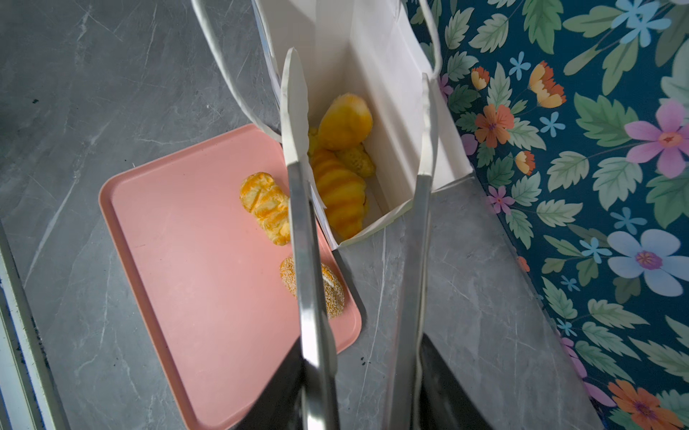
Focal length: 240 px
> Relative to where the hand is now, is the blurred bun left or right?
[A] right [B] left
[B] left
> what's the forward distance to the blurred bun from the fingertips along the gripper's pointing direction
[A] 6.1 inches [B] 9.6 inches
[B] 9.6 inches
